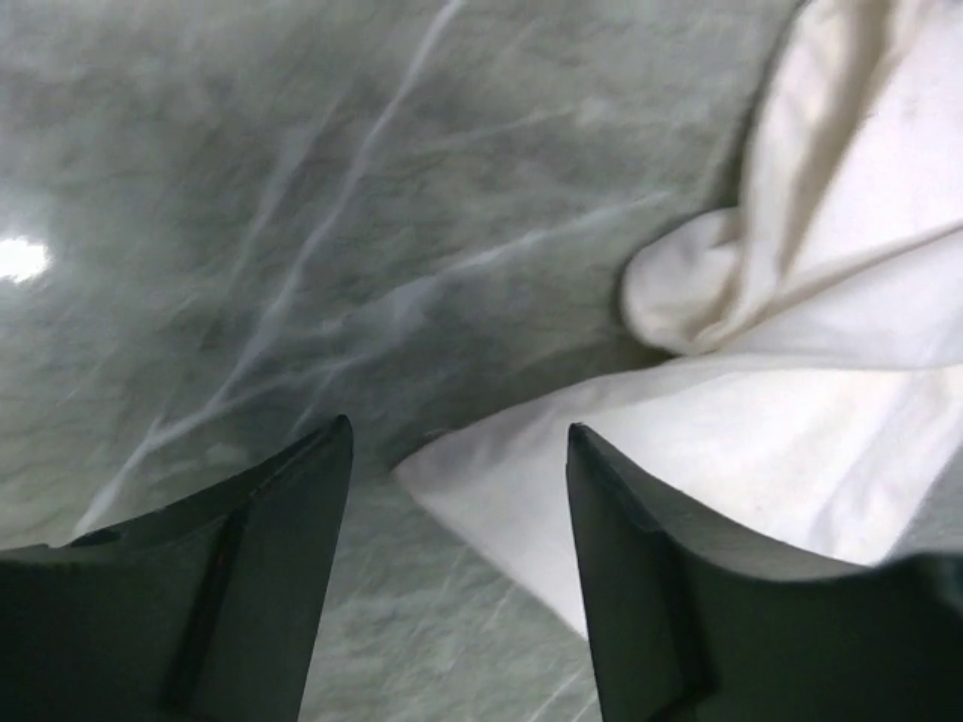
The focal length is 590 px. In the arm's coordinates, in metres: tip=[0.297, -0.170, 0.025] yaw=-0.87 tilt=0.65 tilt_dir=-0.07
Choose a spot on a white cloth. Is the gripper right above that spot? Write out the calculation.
White cloth: at (807, 409)
Spot straight below the gripper: (432, 409)
Offset right in the picture ≈ 0.136 m
Offset up in the picture ≈ -0.023 m
Picture right, in the arm's axes = (cos(yaw), sin(yaw)) = (cos(-0.87), sin(-0.87)) = (0.645, -0.764)
Picture up, in the arm's axes = (-sin(yaw), cos(yaw)) = (0.764, 0.645)
Move = offset right × picture right + offset up × picture up = 0.136 × (0.645, -0.764) + (-0.023) × (0.764, 0.645) = (0.070, -0.119) m
New position = tip + move = (0.297, -0.170) + (0.070, -0.119) = (0.367, -0.289) m
Distance to move = √(0.070² + (-0.119)²) = 0.138 m
Lined up (within 0.02 m)? 0.138 ≥ 0.02, so no
